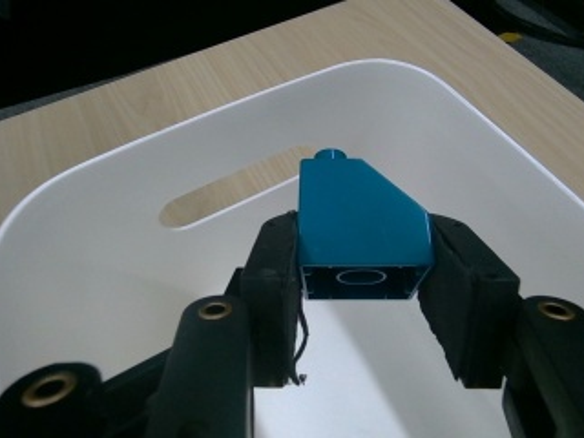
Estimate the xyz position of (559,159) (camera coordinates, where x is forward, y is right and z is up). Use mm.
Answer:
(315, 226, 50)

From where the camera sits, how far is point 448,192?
18.9 cm

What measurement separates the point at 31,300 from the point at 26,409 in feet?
0.334

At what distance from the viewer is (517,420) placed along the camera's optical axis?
6.2 centimetres

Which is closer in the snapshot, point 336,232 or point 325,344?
point 336,232

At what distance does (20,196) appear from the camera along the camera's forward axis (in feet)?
1.102

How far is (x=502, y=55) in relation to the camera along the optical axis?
387mm

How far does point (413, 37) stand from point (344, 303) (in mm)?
306

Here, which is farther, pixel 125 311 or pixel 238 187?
pixel 238 187

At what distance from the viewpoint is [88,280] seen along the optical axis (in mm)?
175

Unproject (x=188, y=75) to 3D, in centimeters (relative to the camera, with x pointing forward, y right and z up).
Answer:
(40.0, -10.1, 14.1)

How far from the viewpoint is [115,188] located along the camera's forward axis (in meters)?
0.163

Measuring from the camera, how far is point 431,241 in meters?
0.088

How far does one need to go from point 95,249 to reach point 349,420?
6.47 inches

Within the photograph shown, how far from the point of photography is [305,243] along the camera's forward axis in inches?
3.56

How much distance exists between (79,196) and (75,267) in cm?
3.1

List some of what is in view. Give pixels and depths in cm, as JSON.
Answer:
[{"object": "bin", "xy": [77, 265], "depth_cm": 16.8}, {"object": "blue sloped brick", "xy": [358, 230], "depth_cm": 9.0}]

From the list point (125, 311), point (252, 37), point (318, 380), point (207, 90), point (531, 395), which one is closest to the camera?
point (531, 395)
